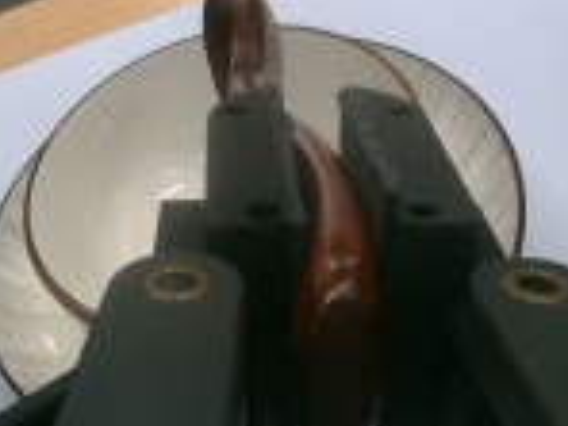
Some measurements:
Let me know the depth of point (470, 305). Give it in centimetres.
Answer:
7.7 cm.
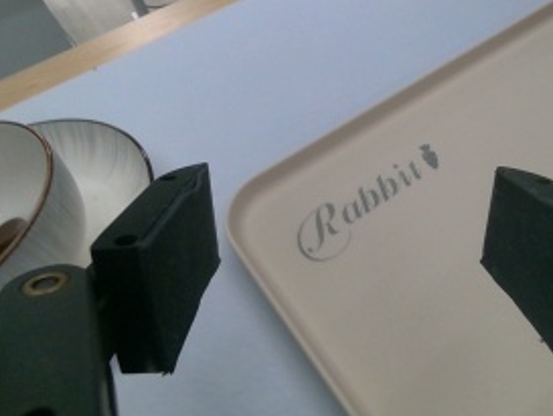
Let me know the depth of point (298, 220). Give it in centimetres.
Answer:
24.6 cm.
